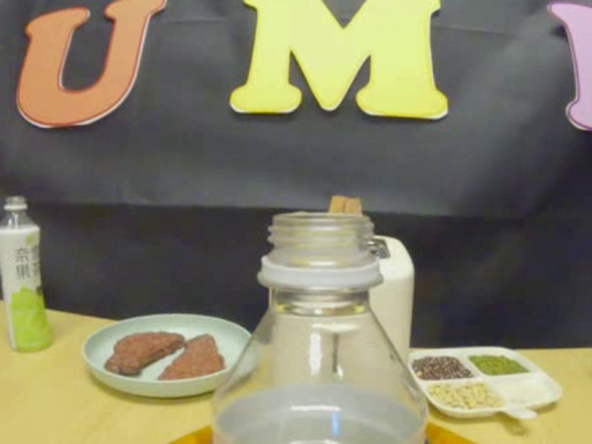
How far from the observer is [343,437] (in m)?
0.094

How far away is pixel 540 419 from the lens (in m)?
0.326

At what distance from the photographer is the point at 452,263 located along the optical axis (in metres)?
0.626

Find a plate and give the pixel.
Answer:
[166, 355]

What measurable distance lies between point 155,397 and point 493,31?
788 mm

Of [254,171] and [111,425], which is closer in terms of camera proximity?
[111,425]

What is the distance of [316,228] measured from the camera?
0.374 ft

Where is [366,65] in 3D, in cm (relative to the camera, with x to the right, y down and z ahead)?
(10.9, -29.1, 64.9)

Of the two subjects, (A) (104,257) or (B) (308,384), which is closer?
(B) (308,384)

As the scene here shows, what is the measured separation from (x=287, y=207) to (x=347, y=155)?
0.128 m

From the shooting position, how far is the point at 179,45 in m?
0.677

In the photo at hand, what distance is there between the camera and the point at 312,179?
64.9cm

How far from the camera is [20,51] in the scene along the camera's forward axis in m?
0.695

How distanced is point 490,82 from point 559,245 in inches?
12.72

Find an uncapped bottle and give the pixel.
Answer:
[319, 439]

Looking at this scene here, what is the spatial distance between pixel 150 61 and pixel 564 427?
0.833m

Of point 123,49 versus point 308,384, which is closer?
point 308,384

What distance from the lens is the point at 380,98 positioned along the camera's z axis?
0.643m

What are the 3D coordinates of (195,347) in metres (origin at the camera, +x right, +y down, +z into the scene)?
(-0.122, 0.170, 0.490)
